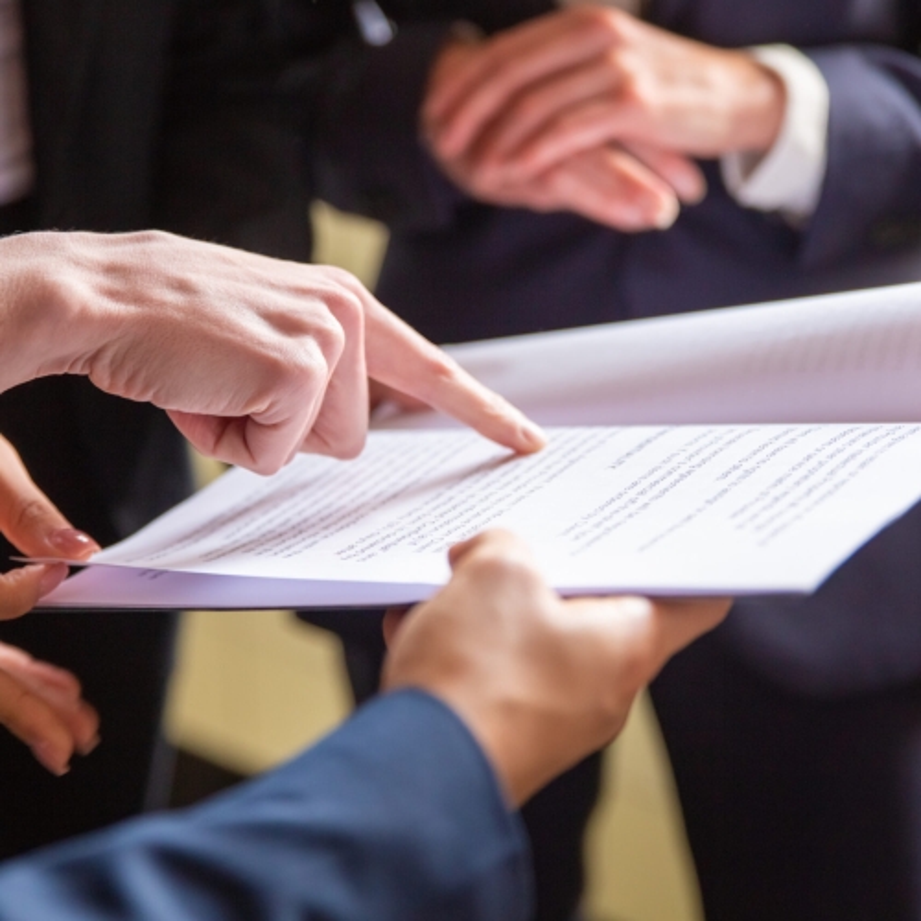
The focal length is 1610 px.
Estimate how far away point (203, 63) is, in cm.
82.3
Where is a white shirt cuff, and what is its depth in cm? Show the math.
Pixel: (792, 142)
Endpoints: (774, 210), (804, 54)
Span in pixels = √((804 - 774)² + (210 - 54)²) = 159 px
Actual span ≈ 7.5 cm
Depth = focal length · actual span / span in pixels = 1610 · 7.5 / 159 = 75.9 cm
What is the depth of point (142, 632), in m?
0.80
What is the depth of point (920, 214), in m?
0.77
